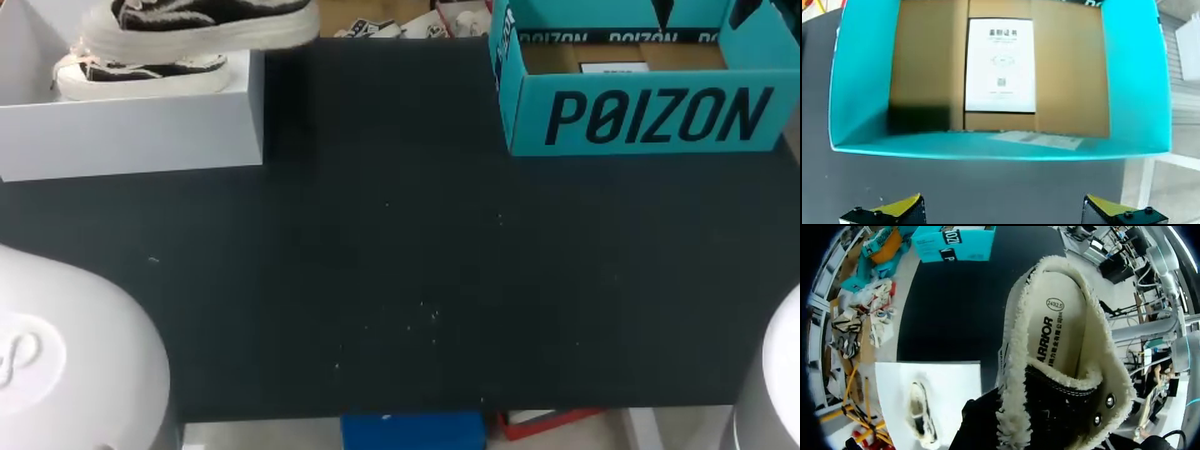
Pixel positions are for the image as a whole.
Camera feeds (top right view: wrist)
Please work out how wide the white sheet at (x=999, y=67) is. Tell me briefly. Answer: Best guess: 113 mm.
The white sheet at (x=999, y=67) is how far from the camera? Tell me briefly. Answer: Its depth is about 343 mm.
